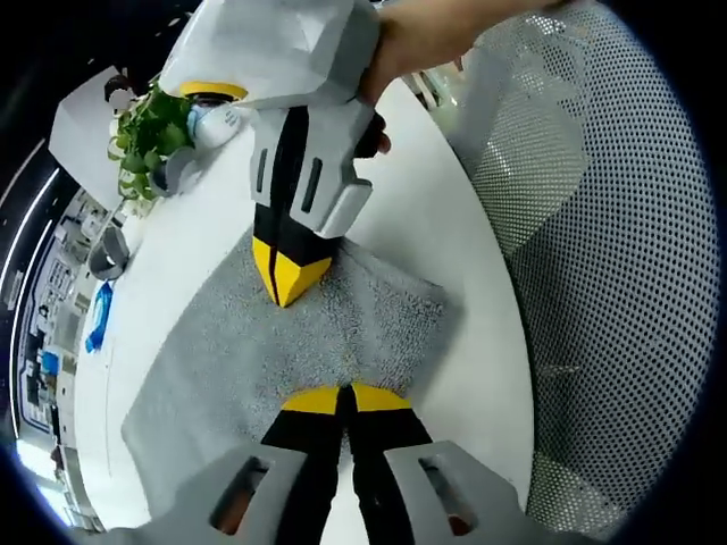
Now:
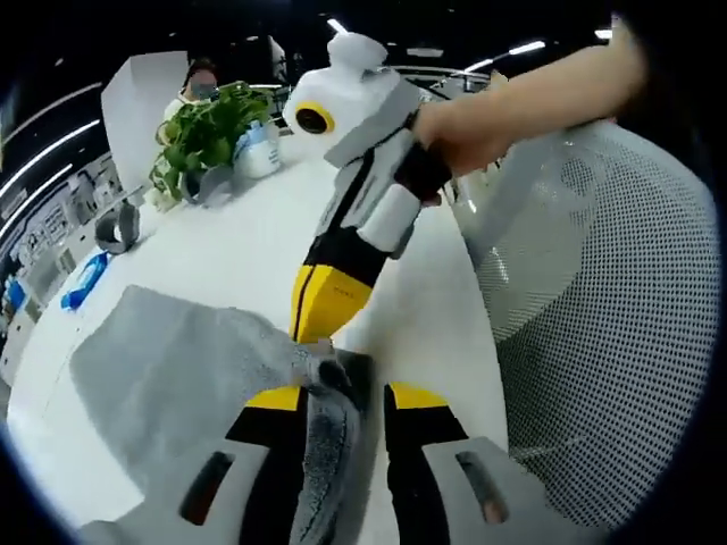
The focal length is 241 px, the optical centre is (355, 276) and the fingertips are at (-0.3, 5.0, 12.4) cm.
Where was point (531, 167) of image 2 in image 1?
[507, 56]
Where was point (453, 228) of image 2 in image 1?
[437, 137]
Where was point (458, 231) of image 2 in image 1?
[443, 138]
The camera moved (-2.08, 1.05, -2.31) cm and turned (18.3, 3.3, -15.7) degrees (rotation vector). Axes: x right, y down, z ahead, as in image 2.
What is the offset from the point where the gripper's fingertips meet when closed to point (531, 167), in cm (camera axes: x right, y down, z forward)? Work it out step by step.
Same point in image 1: (507, 56)
Lens distortion: too large to triangulate
Estimated depth ≈ 17.5 cm
Right of the camera ≈ 17.6 cm
Down from the camera ≈ -10.9 cm
From the fingertips = (right, down, depth) − fingertips = (17.6, -10.9, 17.5) − (-0.3, 5.0, 12.4) = (17.9, -15.9, 5.1) cm
Would closing now pinch that exact spot? no
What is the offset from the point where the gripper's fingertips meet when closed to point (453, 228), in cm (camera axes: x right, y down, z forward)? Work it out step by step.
Same point in image 1: (437, 137)
Lens distortion: too large to triangulate
Estimated depth ≈ 28.7 cm
Right of the camera ≈ 12.6 cm
Down from the camera ≈ -6.1 cm
From the fingertips = (right, down, depth) − fingertips = (12.6, -6.1, 28.7) − (-0.3, 5.0, 12.4) = (12.9, -11.1, 16.3) cm
Would closing now pinch that exact spot? no
